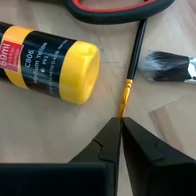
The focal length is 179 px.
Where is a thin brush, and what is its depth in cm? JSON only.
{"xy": [131, 61], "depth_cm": 11.3}
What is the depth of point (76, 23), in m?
0.120
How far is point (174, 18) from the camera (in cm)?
11.6
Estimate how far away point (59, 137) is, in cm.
11.2
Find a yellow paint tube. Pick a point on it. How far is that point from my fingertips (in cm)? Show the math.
Where the fingertips would meet: pixel (125, 127), depth ≈ 10.9 cm
Yellow paint tube: pixel (24, 54), depth ≈ 8.8 cm
Forward = object depth − fingertip depth = 8.8 − 10.9 = -2.1 cm
Right of the fingertips ≈ -5.2 cm
Down from the fingertips ≈ -3.9 cm
Straight-line distance = √(forward² + right² + down²) = √((-2.1)² + (-5.2)² + (-3.9)²) = 6.8 cm
